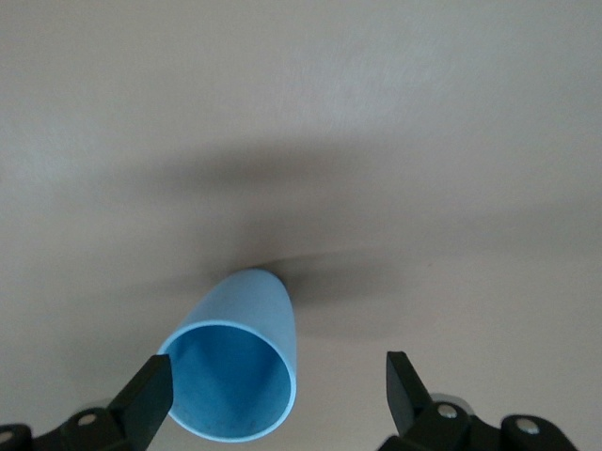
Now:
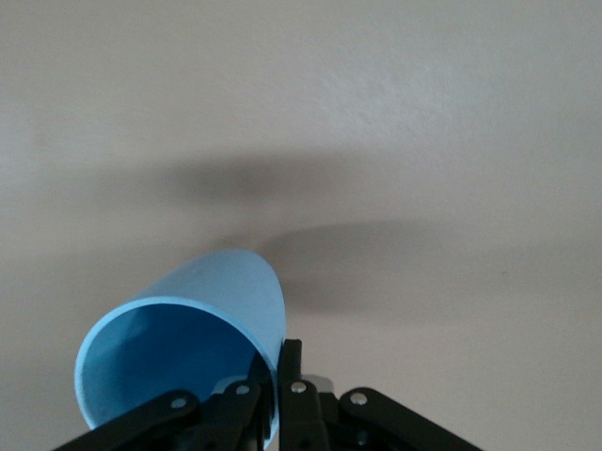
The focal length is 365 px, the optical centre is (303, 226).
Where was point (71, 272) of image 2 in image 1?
[40, 293]
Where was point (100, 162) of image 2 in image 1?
[53, 193]
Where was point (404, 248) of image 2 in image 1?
[335, 250]
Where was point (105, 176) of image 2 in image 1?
[60, 205]
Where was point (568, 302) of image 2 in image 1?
[491, 287]
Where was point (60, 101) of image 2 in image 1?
[11, 142]
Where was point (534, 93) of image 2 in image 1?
[436, 100]
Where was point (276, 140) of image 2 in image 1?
[206, 162]
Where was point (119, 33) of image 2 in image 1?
[56, 77]
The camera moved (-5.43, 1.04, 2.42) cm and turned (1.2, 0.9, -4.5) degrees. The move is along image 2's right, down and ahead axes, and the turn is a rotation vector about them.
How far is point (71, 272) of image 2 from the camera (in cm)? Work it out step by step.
In image 1: (40, 293)
Lens distortion: small
With the camera's turn undone = (40, 293) rotated by (-1.2, -0.9, 4.5) degrees = (25, 280)
Parallax in x = 25 - 71 = -46 px
Pixels from centre = 25 - 303 = -278 px
Depth = (focal length * move right - pixels from centre * move ahead) / parallax = (365 * (-5.43) - (-278) * 2.42) / (-46) = (-1981.95 - (-672.76)) / (-46) = -1309.19 / (-46) = 28.5 cm
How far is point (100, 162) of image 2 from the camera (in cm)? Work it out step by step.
In image 1: (53, 193)
Lens distortion: small
With the camera's turn undone = (53, 193) rotated by (-1.2, -0.9, 4.5) degrees = (48, 180)
Parallax in x = 48 - 100 = -52 px
Pixels from centre = 48 - 303 = -255 px
Depth = (focal length * move right - pixels from centre * move ahead) / parallax = (365 * (-5.43) - (-255) * 2.42) / (-52) = (-1981.95 - (-617.1)) / (-52) = -1364.85 / (-52) = 26.2 cm
